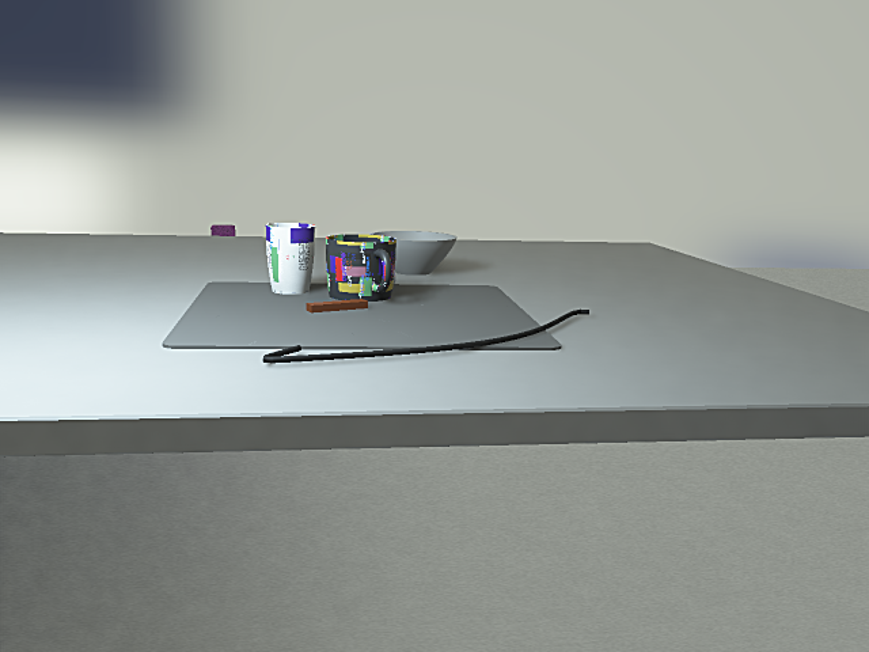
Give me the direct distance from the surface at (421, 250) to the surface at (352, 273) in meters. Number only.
0.208
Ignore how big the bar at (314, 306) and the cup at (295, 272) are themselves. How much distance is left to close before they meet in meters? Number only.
0.089
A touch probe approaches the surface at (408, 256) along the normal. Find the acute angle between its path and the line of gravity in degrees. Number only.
55
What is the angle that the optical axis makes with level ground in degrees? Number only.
12
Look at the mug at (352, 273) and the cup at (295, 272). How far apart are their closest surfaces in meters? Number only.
0.017
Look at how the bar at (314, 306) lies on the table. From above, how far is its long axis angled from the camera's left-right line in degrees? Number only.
31
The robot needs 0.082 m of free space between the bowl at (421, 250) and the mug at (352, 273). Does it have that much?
yes
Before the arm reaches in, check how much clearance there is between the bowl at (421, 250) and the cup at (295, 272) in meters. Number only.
0.150
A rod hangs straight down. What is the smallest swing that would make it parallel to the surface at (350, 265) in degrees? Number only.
3
